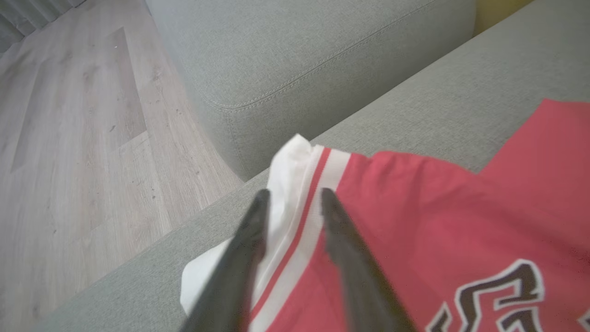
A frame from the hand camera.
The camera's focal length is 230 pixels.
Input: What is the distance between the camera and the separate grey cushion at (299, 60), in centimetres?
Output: 33.8 cm.
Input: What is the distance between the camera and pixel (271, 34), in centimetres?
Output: 35.6 cm.
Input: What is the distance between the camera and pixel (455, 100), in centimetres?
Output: 21.0 cm.
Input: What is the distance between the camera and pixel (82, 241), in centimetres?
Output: 68.9 cm.
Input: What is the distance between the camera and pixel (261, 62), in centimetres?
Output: 34.1 cm.
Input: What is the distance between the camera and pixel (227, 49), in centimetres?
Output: 36.8 cm.
